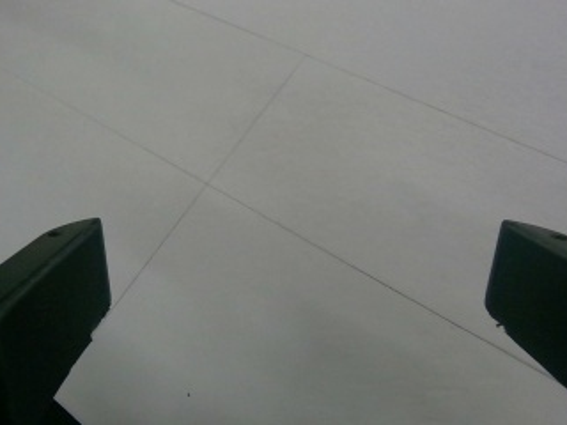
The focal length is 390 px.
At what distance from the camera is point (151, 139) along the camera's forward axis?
194 millimetres

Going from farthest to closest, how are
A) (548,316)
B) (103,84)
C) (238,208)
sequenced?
(103,84)
(238,208)
(548,316)

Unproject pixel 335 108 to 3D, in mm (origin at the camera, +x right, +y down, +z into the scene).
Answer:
(26, -53, 198)

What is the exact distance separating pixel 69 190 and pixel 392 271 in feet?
0.514

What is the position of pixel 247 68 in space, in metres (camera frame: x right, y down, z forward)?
(-0.020, -0.079, 0.210)

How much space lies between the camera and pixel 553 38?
0.695 ft

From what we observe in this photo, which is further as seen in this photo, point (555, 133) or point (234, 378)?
point (555, 133)

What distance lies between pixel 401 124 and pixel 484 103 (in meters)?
0.044

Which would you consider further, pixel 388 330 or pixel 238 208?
pixel 238 208

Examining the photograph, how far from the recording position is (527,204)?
6.89 inches

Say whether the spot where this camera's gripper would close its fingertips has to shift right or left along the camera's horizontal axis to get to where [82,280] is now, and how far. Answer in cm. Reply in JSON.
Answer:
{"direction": "left", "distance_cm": 4.3}

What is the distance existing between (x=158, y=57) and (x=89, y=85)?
0.042m

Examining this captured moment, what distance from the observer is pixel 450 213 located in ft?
0.572

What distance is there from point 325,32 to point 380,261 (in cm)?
13.4

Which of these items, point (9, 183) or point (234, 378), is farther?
point (9, 183)

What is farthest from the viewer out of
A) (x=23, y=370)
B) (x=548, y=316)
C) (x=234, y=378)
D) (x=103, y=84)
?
(x=103, y=84)

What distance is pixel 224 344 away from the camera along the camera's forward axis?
6.09 inches

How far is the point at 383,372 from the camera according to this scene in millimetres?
150

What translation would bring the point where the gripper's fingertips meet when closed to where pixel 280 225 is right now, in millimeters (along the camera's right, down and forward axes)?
(-3, 0, 61)

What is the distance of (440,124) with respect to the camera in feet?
0.631

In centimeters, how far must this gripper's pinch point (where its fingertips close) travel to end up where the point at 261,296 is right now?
5.8

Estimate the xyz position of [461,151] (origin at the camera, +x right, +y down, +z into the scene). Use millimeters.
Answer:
(84, -29, 186)

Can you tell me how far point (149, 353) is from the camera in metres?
0.154

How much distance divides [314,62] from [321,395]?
16.4 cm

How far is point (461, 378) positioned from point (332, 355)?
4.8cm

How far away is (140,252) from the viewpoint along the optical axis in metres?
0.171

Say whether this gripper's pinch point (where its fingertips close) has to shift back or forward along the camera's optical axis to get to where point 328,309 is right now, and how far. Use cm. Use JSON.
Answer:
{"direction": "forward", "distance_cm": 4.7}
